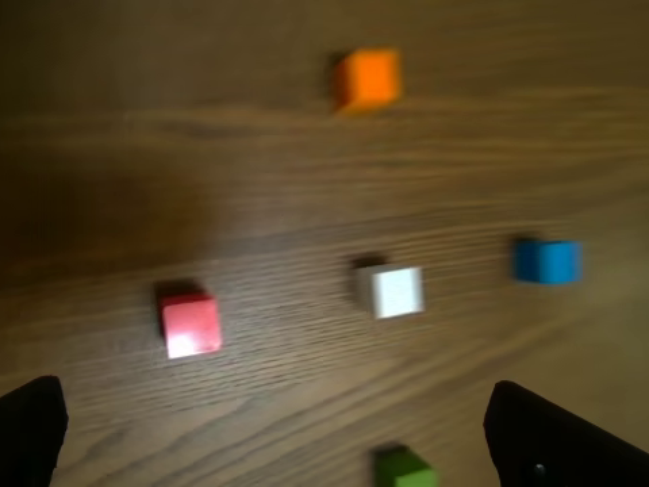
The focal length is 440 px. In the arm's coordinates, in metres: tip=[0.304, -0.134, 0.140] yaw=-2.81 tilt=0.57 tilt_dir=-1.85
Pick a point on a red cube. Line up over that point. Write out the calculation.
Red cube: pixel (191, 315)
Spot straight below the gripper: (197, 313)
Gap right in the image ≈ -0.003 m
Gap up in the image ≈ -0.001 m
Image right, in the arm's axes = (cos(yaw), sin(yaw)) = (cos(-2.81), sin(-2.81)) = (-0.946, -0.326)
Image up, in the arm's axes = (-sin(yaw), cos(yaw)) = (0.326, -0.946)
Move = gap right * image right + gap up * image up = -0.003 * (-0.946, -0.326) + (-0.001) * (0.326, -0.946) = (0.003, 0.002) m
Goal = tip + move = (0.304, -0.134) + (0.003, 0.002) = (0.307, -0.132) m
Distance to move = sqrt(0.003^2 + 0.002^2) = 0.004 m
Lined up before the move (within 0.02 m)? 0.004 < 0.02, so yes
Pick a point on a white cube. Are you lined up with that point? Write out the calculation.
White cube: pixel (390, 283)
Spot straight below the gripper: (197, 313)
Gap right in the image ≈ 0.110 m
Gap up in the image ≈ 0.014 m
Image right, in the arm's axes = (cos(yaw), sin(yaw)) = (cos(-2.81), sin(-2.81)) = (-0.946, -0.326)
Image up, in the arm's axes = (-sin(yaw), cos(yaw)) = (0.326, -0.946)
Move = gap right * image right + gap up * image up = 0.110 * (-0.946, -0.326) + 0.014 * (0.326, -0.946) = (-0.099, -0.049) m
Goal = tip + move = (0.304, -0.134) + (-0.099, -0.049) = (0.205, -0.183) m
Distance to move = sqrt((-0.099)^2 + (-0.049)^2) = 0.110 m
Lined up (within 0.02 m)? 0.110 >= 0.02, so no
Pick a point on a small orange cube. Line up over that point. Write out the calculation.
Small orange cube: pixel (368, 69)
Spot straight below the gripper: (197, 313)
Gap right in the image ≈ 0.090 m
Gap up in the image ≈ 0.131 m
Image right, in the arm's axes = (cos(yaw), sin(yaw)) = (cos(-2.81), sin(-2.81)) = (-0.946, -0.326)
Image up, in the arm's axes = (-sin(yaw), cos(yaw)) = (0.326, -0.946)
Move = gap right * image right + gap up * image up = 0.090 * (-0.946, -0.326) + 0.131 * (0.326, -0.946) = (-0.042, -0.153) m
Goal = tip + move = (0.304, -0.134) + (-0.042, -0.153) = (0.262, -0.287) m
Distance to move = sqrt((-0.042)^2 + (-0.153)^2) = 0.159 m
Lined up before the move (within 0.02 m)? 0.159 >= 0.02, so no
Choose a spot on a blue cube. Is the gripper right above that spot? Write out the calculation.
Blue cube: pixel (545, 259)
Spot straight below the gripper: (197, 313)
Gap right in the image ≈ 0.220 m
Gap up in the image ≈ 0.029 m
Image right, in the arm's axes = (cos(yaw), sin(yaw)) = (cos(-2.81), sin(-2.81)) = (-0.946, -0.326)
Image up, in the arm's axes = (-sin(yaw), cos(yaw)) = (0.326, -0.946)
Move = gap right * image right + gap up * image up = 0.220 * (-0.946, -0.326) + 0.029 * (0.326, -0.946) = (-0.199, -0.099) m
Goal = tip + move = (0.304, -0.134) + (-0.199, -0.099) = (0.105, -0.233) m
Distance to move = sqrt((-0.199)^2 + (-0.099)^2) = 0.222 m
Lined up (within 0.02 m)? 0.222 >= 0.02, so no
